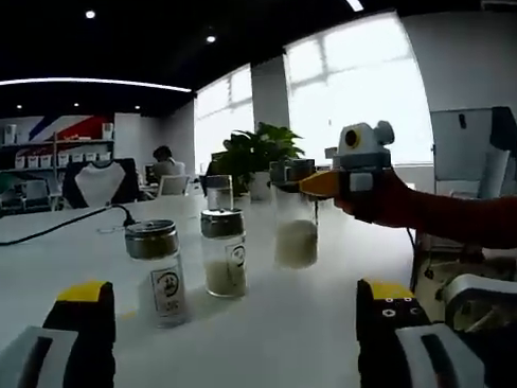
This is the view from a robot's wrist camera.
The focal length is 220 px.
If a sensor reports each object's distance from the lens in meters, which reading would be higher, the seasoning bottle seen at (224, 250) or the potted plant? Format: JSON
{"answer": "the potted plant"}
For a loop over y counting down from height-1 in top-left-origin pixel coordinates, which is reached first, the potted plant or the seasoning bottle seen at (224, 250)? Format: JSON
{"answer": "the seasoning bottle"}
